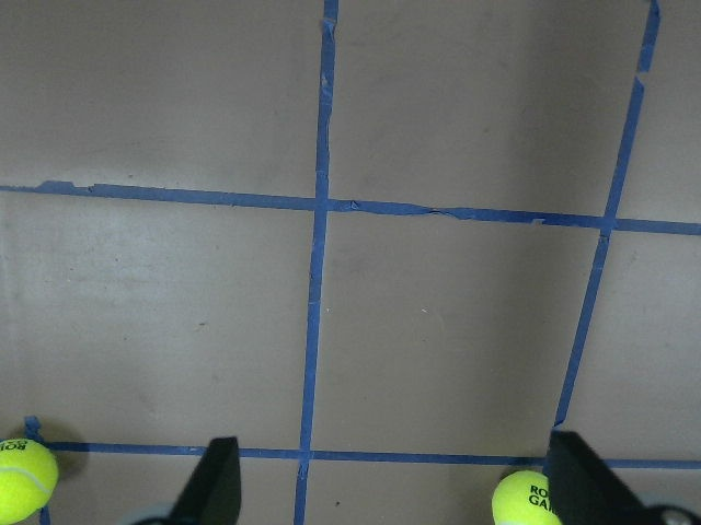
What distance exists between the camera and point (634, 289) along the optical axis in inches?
17.32

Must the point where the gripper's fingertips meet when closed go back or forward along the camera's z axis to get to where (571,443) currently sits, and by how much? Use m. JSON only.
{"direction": "back", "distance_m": 0.024}

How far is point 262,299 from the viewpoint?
0.42 metres

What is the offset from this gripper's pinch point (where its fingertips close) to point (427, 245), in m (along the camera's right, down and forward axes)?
(0.047, -0.071, 0.258)

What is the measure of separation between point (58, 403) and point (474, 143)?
419 mm

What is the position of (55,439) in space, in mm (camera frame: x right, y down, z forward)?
(-273, 163, 455)

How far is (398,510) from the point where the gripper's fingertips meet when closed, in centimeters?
39.1

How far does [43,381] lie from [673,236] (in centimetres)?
55.3

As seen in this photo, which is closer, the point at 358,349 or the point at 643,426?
the point at 358,349

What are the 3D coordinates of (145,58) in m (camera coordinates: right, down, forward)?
(-0.152, -0.144, 0.363)

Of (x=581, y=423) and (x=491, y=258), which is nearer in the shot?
(x=491, y=258)

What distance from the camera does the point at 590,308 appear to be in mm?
443

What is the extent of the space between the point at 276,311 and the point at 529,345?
0.23 m

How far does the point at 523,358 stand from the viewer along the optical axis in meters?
0.46

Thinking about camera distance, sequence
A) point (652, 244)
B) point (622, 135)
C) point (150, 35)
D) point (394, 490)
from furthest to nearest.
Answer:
point (394, 490)
point (652, 244)
point (622, 135)
point (150, 35)

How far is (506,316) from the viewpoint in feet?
1.45

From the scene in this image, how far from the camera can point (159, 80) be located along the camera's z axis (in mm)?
368

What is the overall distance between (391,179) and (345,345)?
149 mm

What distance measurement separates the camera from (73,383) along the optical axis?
17.29 inches

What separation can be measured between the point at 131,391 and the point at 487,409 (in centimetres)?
32.1

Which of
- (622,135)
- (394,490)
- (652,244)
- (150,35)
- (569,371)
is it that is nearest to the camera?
(150,35)

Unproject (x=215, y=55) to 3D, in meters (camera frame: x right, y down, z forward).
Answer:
(-0.102, -0.147, 0.365)

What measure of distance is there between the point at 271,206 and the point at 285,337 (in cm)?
11.5

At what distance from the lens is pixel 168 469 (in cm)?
47.2

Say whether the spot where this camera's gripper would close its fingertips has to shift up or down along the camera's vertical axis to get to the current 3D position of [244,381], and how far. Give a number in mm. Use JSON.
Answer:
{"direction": "down", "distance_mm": 48}

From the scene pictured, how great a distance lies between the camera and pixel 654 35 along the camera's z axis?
37.6cm
